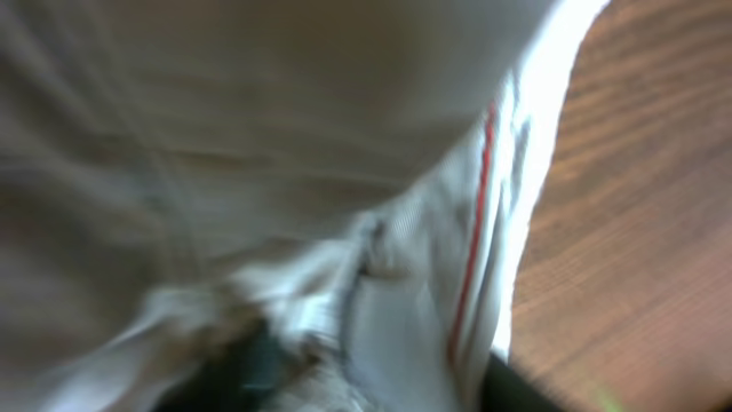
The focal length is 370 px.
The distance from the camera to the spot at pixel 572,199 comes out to 0.150 m.
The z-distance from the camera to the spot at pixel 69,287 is 0.096 m.
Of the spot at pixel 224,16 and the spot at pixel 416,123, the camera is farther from the spot at pixel 416,123.
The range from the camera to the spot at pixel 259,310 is 0.116 m.
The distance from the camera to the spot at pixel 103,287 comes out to 0.099 m.
